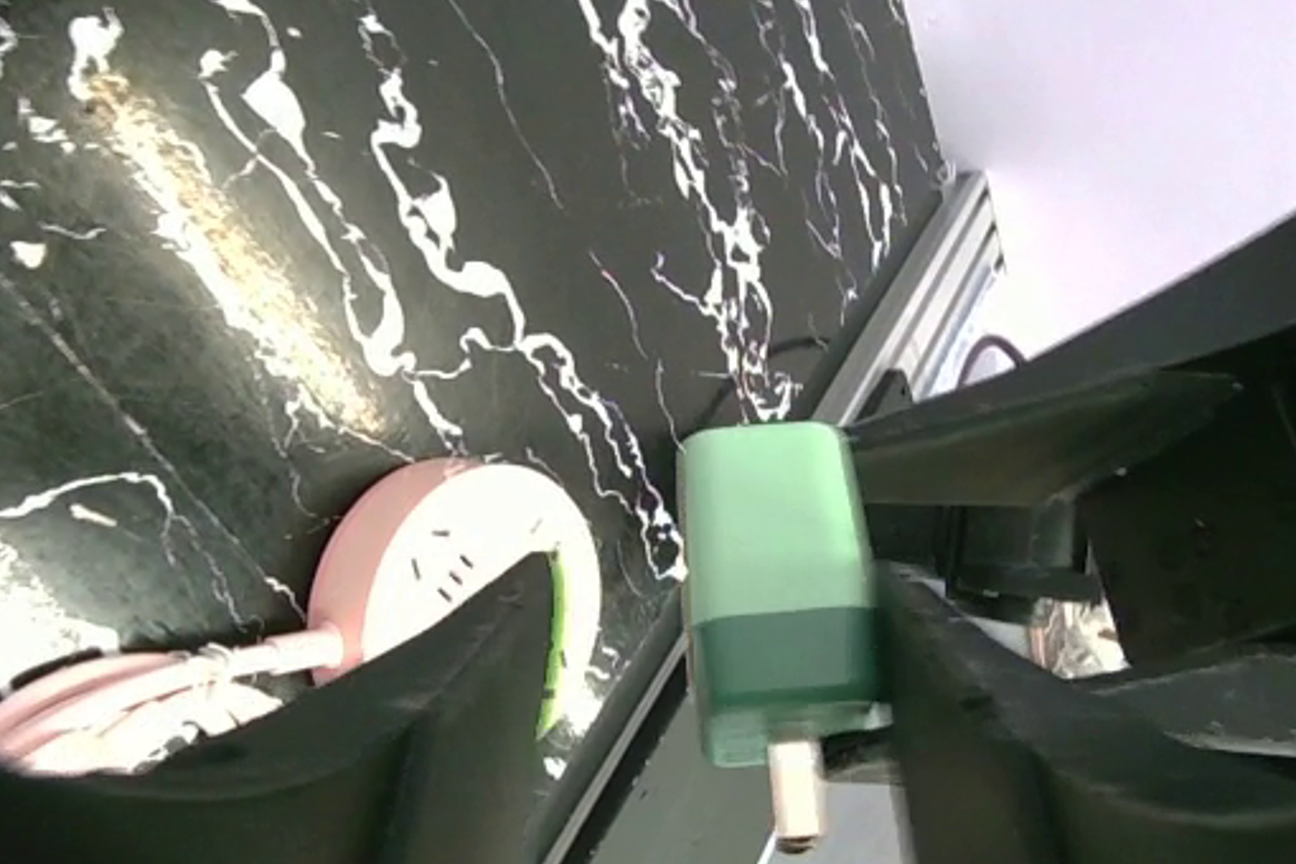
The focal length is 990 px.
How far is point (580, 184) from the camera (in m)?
0.39
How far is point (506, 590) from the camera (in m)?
0.12
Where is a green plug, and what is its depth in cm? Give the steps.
Location: (781, 565)
Opposite edges: (767, 426), (794, 850)
Span in the image = √((794 - 767)² + (850 - 426)²) = 425 px
Physical span ≈ 6.2 cm
Depth = focal length · physical span / span in the image = 990 · 6.2 / 425 = 14.4 cm
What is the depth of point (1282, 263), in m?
0.16
